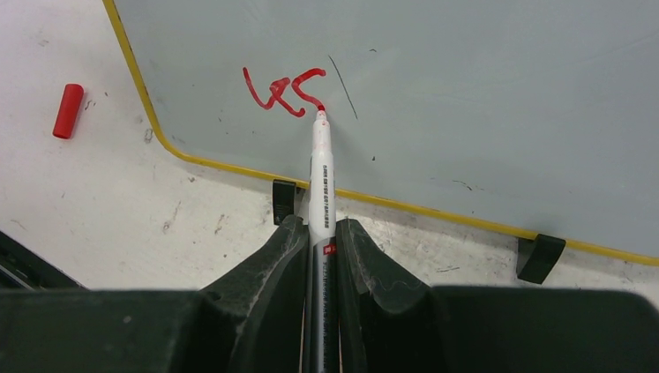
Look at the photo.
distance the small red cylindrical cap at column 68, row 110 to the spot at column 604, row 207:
352 mm
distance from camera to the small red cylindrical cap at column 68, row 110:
287 mm
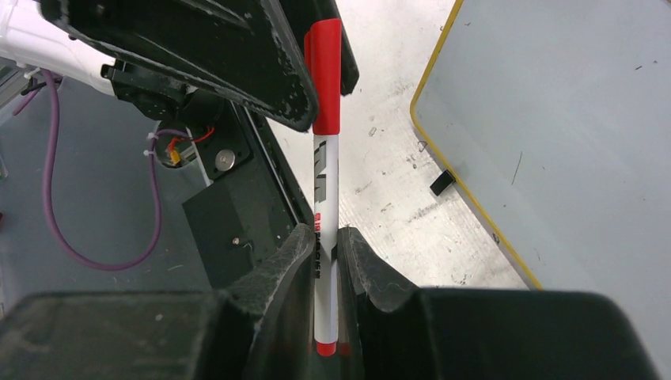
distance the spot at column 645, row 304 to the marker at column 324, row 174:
235 mm
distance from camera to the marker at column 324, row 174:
133 mm
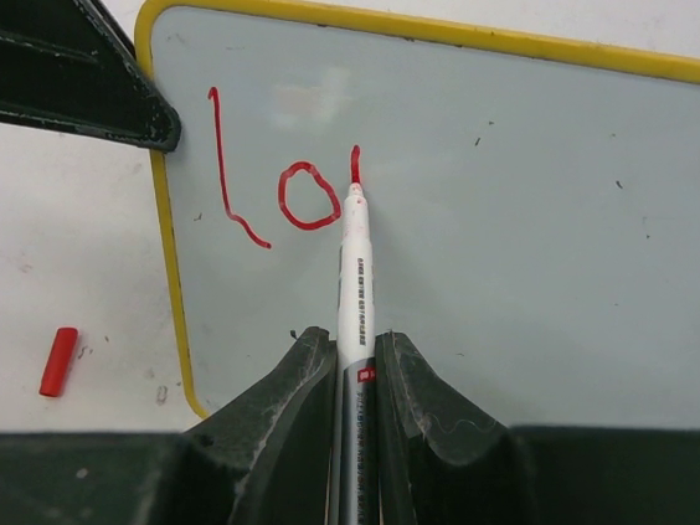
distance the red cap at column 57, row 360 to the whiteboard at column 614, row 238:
315 mm
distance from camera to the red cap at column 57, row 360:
330 mm
